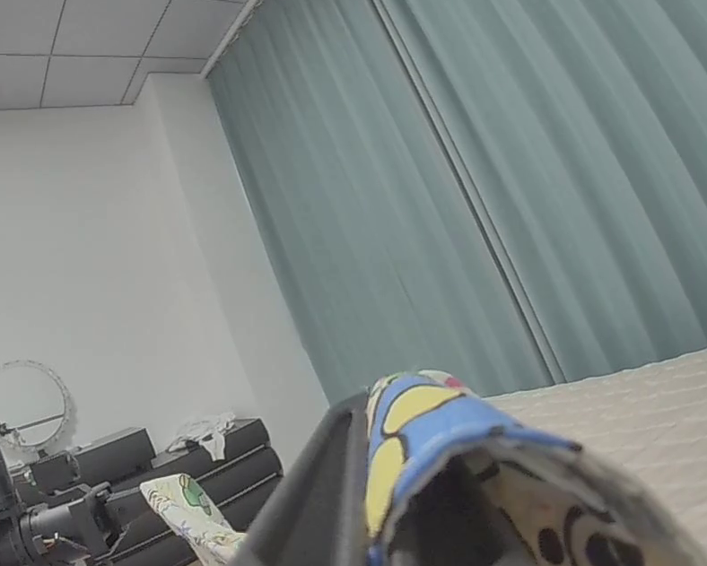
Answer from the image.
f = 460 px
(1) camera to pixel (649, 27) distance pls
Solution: 1.20 m
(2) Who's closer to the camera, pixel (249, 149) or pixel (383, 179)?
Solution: pixel (383, 179)
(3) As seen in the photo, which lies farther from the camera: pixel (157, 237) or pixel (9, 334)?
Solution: pixel (157, 237)
